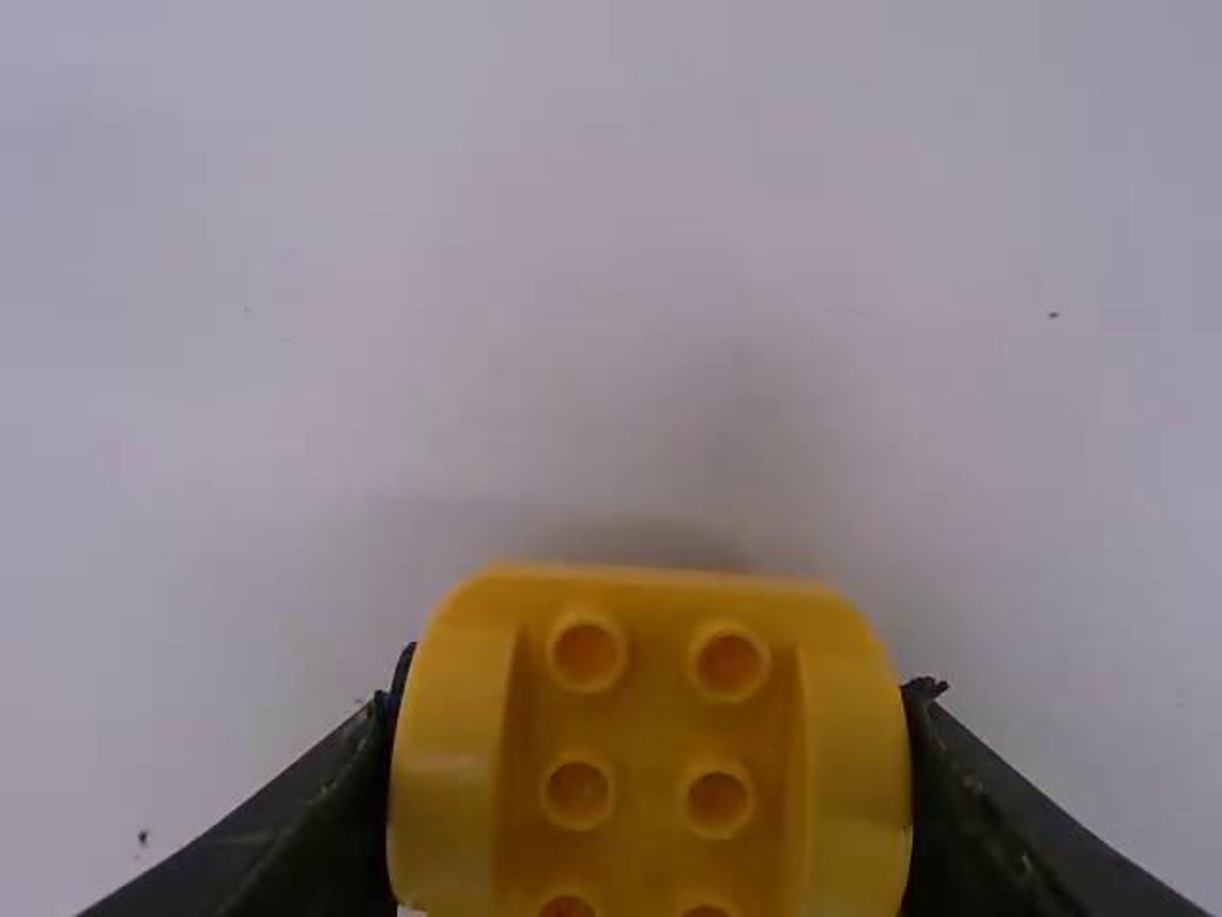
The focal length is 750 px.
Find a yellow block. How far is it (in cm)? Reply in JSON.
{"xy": [631, 744], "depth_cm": 8.0}
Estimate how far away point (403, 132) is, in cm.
11.7
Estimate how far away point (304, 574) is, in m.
0.124
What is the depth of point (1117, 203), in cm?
10.3
